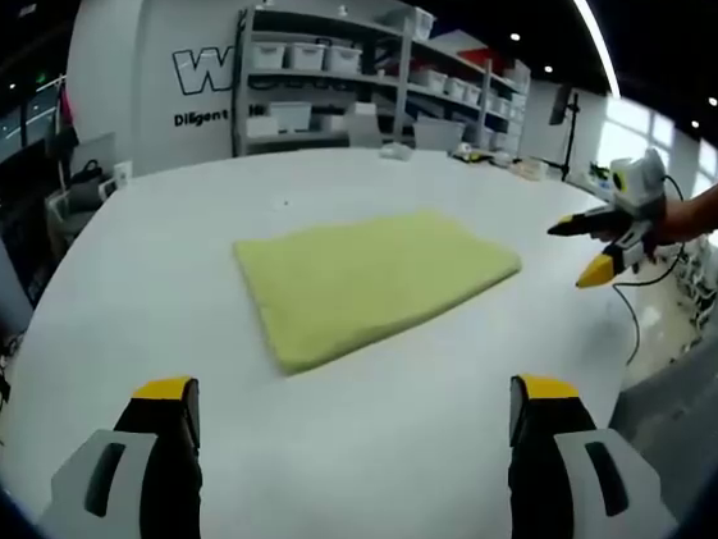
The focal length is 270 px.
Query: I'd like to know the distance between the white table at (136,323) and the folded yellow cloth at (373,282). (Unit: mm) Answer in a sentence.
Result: The Euclidean distance from the white table at (136,323) to the folded yellow cloth at (373,282) measures 271mm.
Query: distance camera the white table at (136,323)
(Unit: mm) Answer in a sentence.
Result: The range from the camera to the white table at (136,323) is 212mm.
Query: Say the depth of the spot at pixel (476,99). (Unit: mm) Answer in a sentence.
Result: Looking through the camera, the spot at pixel (476,99) is about 2813mm away.
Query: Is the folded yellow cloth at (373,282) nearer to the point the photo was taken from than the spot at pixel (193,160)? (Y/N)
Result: Y.
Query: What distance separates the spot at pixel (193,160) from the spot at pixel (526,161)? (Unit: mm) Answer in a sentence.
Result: The direct distance between the spot at pixel (193,160) and the spot at pixel (526,161) works out to 2736mm.
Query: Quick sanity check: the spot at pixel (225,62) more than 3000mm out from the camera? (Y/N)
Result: N.
